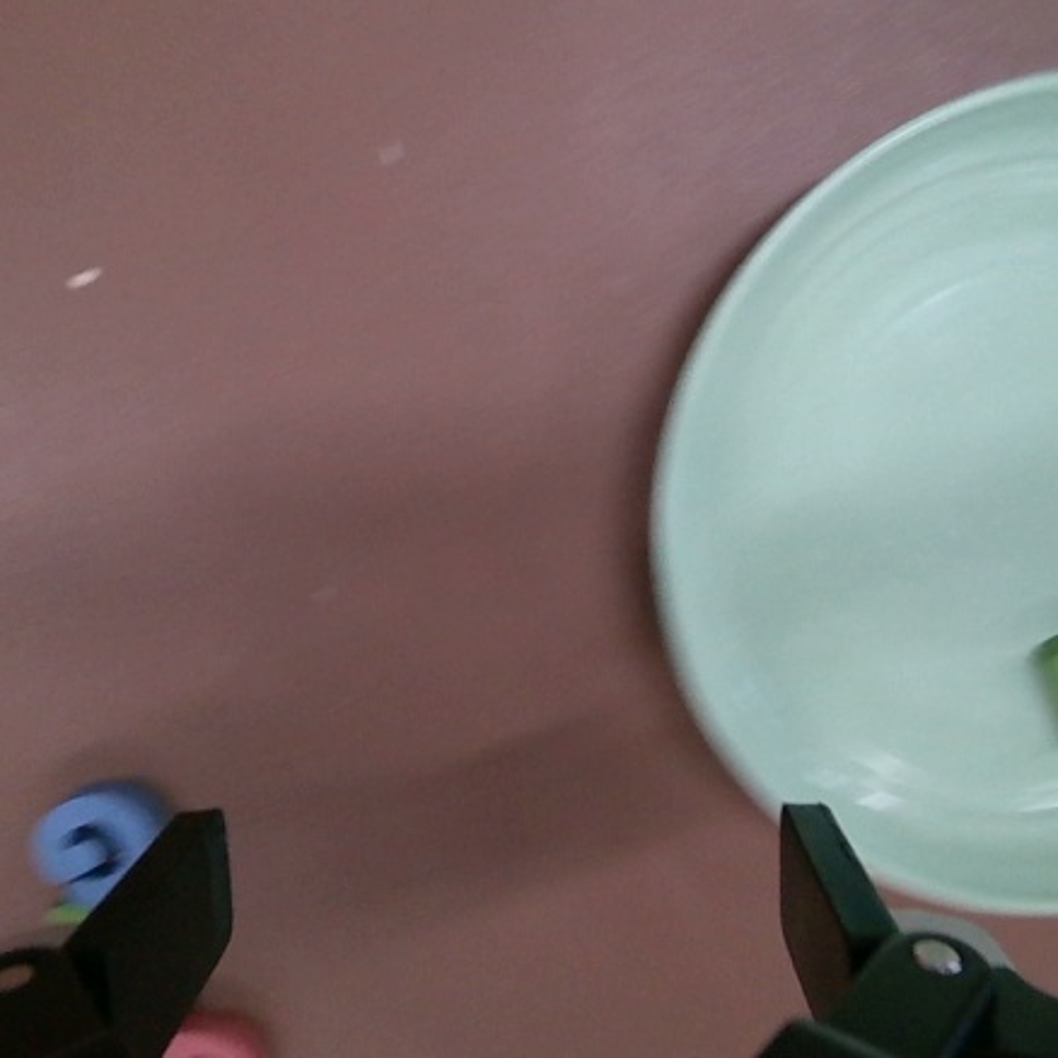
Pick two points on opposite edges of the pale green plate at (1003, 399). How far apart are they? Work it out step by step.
Physical size ≈ 19.8 cm
Edge pixels: (993, 90), (993, 909)
Size in the image = 909 - 90 = 819 px
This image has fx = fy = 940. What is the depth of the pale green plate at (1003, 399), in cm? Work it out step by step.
Depth = focal length * physical size / size in the image = 940 * 19.8 / 819 = 22.7 cm
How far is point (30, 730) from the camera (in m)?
0.247
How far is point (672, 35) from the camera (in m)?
0.222
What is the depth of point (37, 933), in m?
0.252
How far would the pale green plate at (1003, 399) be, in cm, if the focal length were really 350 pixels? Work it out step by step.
Depth = focal length * physical size / size in the image = 350 * 19.8 / 819 = 8.5 cm
